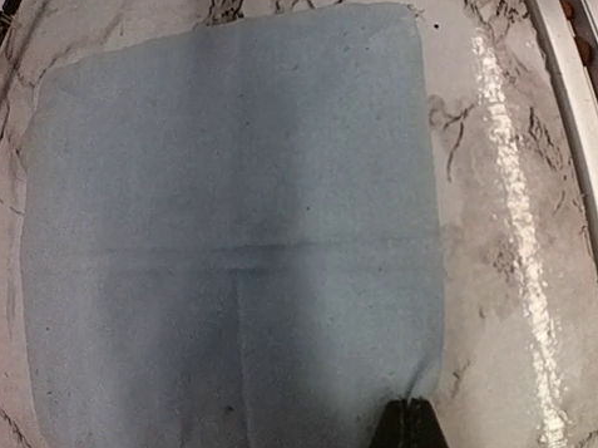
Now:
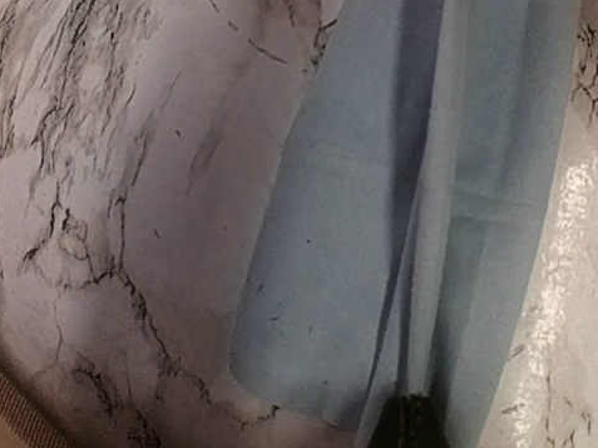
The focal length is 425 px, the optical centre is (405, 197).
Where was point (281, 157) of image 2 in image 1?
[46, 291]
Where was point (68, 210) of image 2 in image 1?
out of view
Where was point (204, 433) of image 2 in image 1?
out of view
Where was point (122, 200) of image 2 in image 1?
out of view
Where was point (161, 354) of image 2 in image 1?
out of view
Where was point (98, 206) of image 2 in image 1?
out of view
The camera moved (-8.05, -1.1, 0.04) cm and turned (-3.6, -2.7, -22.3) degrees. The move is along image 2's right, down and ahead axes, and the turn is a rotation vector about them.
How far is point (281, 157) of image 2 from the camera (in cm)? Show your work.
Match in image 1: (46, 291)
Lens distortion: too large to triangulate
Depth ≈ 10.6 cm
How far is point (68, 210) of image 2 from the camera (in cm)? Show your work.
Match in image 1: out of view, so can't triangulate
Depth ≈ 10.4 cm
